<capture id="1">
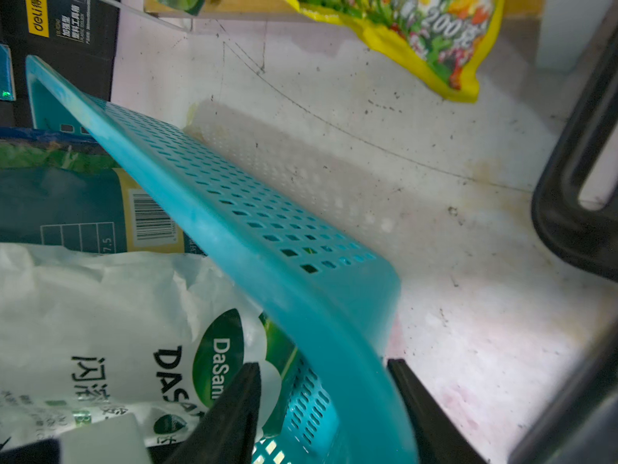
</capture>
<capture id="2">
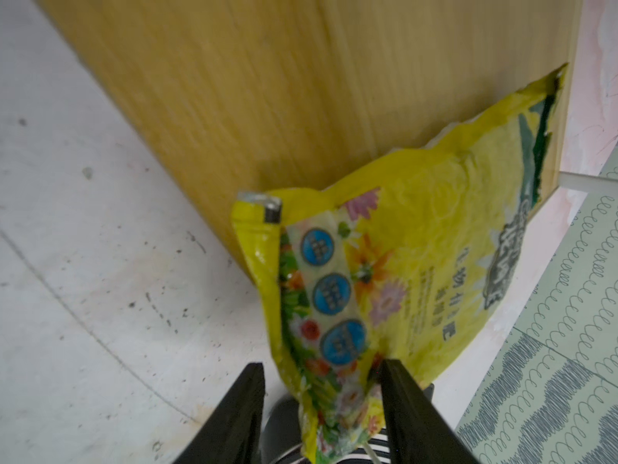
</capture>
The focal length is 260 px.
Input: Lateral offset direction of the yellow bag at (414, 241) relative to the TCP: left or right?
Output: Right.
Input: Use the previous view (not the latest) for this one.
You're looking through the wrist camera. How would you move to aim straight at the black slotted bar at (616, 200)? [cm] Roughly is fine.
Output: Right by 11 centimetres; up by 5 centimetres.
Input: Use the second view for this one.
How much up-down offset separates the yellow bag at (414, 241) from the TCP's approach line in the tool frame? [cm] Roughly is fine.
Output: Up by 5 centimetres.
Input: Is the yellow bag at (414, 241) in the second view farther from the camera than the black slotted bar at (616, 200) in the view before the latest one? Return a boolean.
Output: False
